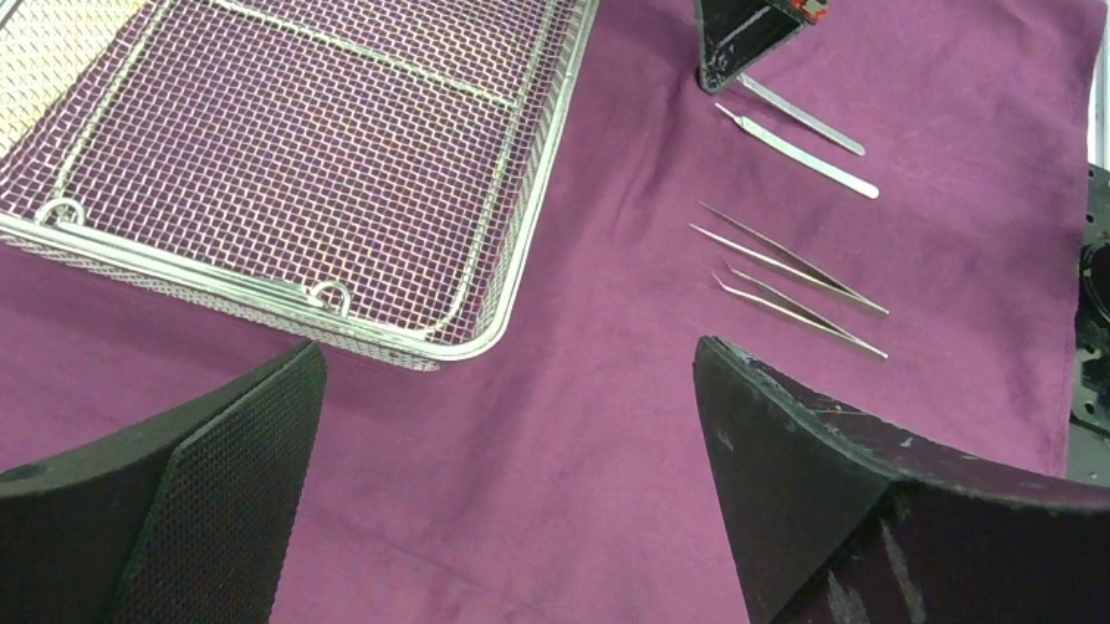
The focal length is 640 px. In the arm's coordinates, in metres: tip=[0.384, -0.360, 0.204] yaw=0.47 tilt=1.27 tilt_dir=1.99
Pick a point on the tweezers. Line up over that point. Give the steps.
Tweezers: at (795, 270)
Going straight down, the gripper lands at: (453, 448)
Error right in the image ≈ 0.203 m
Error up in the image ≈ 0.109 m
Image right, in the arm's axes = (cos(yaw), sin(yaw)) = (cos(0.47), sin(0.47)) = (0.892, 0.453)
Image up, in the arm's axes = (-sin(yaw), cos(yaw)) = (-0.453, 0.892)
Move = error right * image right + error up * image up = 0.203 * (0.892, 0.453) + 0.109 * (-0.453, 0.892) = (0.132, 0.189) m
New position = tip + move = (0.384, -0.360) + (0.132, 0.189) = (0.516, -0.171) m
Distance to move = sqrt(0.132^2 + 0.189^2) = 0.231 m
Already lined up (within 0.02 m)? 0.231 >= 0.02, so no
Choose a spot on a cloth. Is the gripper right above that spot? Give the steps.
Cloth: at (510, 498)
Going straight down, the gripper lands at: (453, 448)
Error right in the image ≈ 0.028 m
Error up in the image ≈ -0.023 m
Image right, in the arm's axes = (cos(yaw), sin(yaw)) = (cos(0.47), sin(0.47)) = (0.892, 0.453)
Image up, in the arm's axes = (-sin(yaw), cos(yaw)) = (-0.453, 0.892)
Move = error right * image right + error up * image up = 0.028 * (0.892, 0.453) + (-0.023) * (-0.453, 0.892) = (0.035, -0.008) m
New position = tip + move = (0.384, -0.360) + (0.035, -0.008) = (0.419, -0.368) m
Distance to move = sqrt(0.035^2 + (-0.008)^2) = 0.036 m
Lined up (within 0.02 m)? 0.036 >= 0.02, so no
